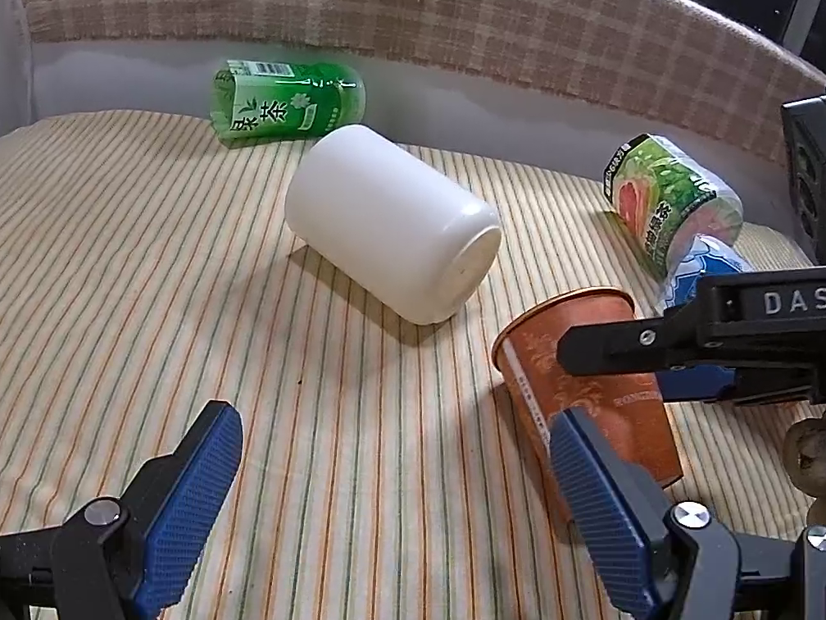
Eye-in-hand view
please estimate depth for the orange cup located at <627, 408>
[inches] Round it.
Roughly 7 in from the viewpoint.

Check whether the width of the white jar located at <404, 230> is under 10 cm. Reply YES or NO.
YES

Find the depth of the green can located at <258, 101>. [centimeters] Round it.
Somewhere near 35 cm.

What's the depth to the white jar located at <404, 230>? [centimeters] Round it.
The depth is 23 cm.

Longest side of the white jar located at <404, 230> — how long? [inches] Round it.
It's 4 in long.

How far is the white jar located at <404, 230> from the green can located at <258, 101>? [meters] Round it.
Estimated: 0.20 m.

